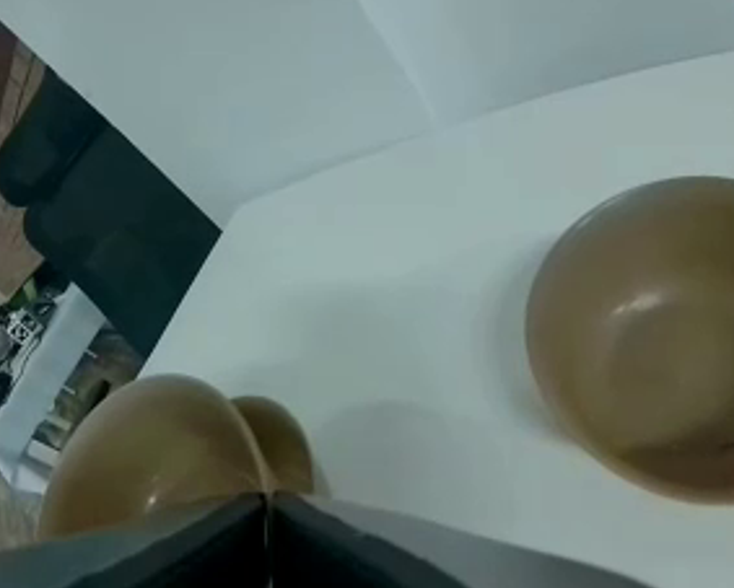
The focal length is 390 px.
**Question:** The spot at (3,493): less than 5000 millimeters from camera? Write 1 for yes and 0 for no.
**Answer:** 1

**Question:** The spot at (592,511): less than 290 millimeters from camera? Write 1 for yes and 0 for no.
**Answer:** 1

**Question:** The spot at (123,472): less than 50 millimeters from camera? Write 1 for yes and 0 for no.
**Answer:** 0

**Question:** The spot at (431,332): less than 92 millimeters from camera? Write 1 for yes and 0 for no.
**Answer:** 0

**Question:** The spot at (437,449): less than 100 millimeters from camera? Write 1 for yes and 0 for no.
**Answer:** 0

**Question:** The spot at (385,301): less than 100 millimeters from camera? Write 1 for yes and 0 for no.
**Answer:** 0

